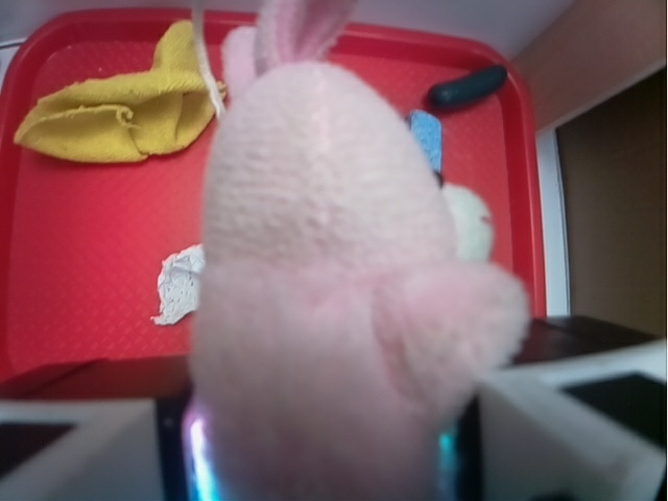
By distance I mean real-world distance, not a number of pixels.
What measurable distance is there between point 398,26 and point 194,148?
0.644 feet

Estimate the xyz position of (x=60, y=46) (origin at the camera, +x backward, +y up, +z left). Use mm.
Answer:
(-250, 168, 206)

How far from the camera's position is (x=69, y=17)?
24.1 cm

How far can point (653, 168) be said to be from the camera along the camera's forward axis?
0.716 feet

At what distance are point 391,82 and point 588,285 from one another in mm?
243

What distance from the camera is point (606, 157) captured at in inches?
10.13

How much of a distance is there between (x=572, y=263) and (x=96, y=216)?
397 mm

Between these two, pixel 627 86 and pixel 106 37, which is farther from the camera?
pixel 106 37

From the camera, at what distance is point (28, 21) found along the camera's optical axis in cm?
23.9

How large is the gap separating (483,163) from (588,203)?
3.80 inches

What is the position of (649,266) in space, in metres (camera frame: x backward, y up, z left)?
(-0.227, -0.008, -0.242)

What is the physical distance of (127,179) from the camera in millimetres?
247

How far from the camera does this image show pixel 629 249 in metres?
0.243

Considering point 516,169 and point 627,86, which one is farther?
point 516,169

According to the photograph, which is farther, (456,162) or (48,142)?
(456,162)

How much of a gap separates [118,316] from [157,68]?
0.549 ft

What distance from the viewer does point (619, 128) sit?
0.242 meters

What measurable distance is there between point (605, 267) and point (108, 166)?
15.71 inches

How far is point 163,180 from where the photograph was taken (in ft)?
0.820

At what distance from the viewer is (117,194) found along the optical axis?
245 millimetres

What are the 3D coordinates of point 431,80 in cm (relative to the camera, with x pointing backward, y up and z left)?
(-29.2, 15.2, -9.9)
